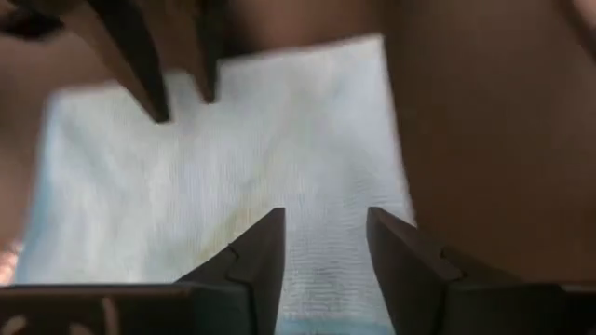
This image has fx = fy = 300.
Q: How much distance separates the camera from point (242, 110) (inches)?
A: 6.9 inches.
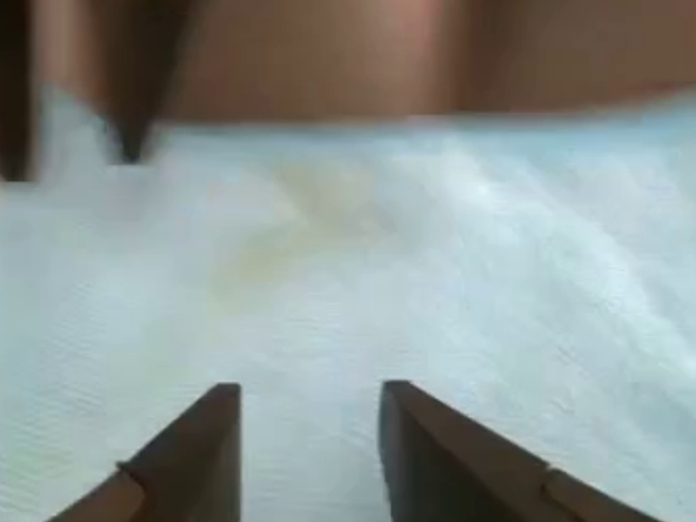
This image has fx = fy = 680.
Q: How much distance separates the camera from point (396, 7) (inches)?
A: 10.7 inches.
